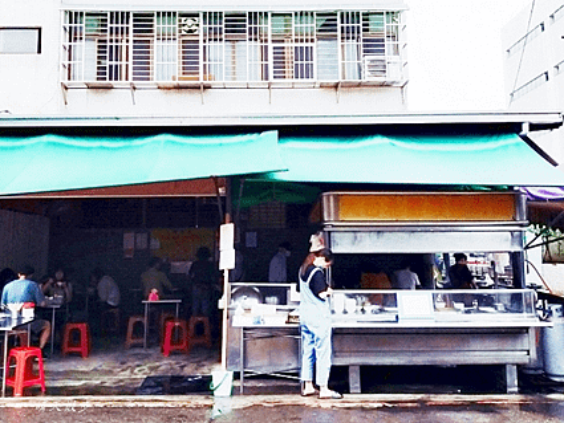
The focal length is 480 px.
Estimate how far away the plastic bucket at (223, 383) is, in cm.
611.7
